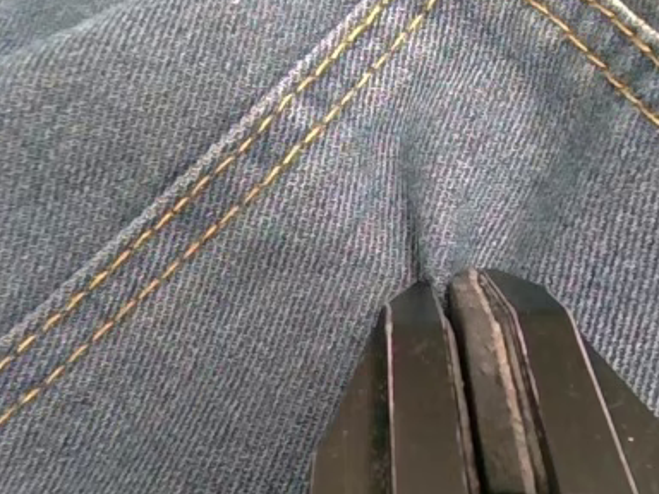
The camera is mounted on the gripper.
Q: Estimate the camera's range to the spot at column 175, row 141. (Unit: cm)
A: 10.0 centimetres
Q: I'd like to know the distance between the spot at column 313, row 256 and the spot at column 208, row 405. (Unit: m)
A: 0.025 metres
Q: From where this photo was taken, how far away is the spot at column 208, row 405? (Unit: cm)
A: 8.9 centimetres
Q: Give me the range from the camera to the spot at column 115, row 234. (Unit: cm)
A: 9.8 centimetres
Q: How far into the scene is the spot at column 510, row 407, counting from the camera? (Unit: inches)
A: 2.5 inches
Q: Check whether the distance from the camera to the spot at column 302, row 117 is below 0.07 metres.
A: nope
